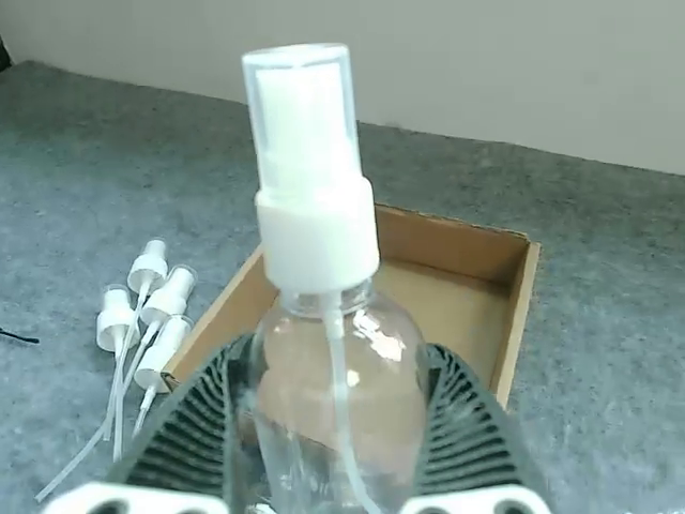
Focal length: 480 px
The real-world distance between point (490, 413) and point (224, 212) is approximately 12.4 inches.
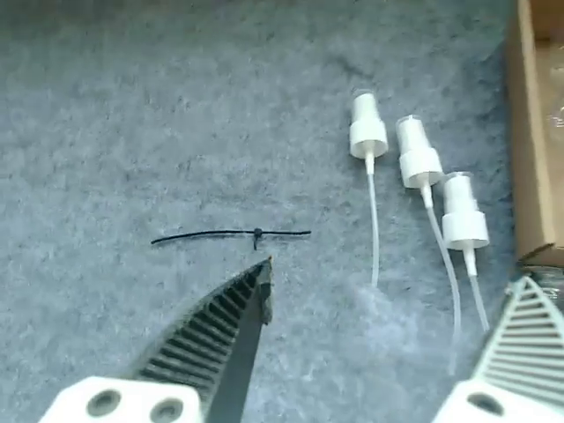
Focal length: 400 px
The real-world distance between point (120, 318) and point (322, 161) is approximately 6.5 inches.
